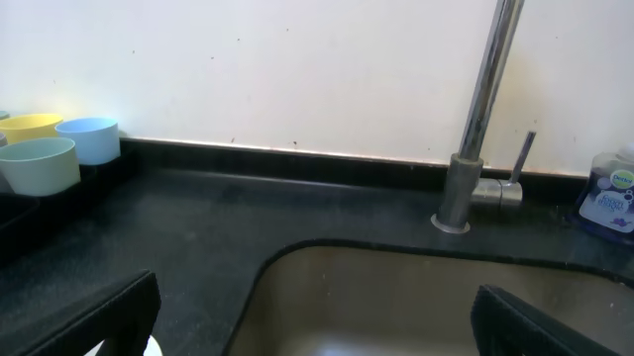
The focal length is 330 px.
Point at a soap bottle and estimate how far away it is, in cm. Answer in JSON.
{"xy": [604, 209], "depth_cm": 38.3}
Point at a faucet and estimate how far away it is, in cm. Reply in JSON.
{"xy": [470, 189], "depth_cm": 37.0}
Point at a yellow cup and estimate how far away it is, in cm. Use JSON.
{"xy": [23, 128], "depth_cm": 43.9}
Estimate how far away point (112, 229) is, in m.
0.378
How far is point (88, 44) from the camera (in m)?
0.476
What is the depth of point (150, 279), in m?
0.093
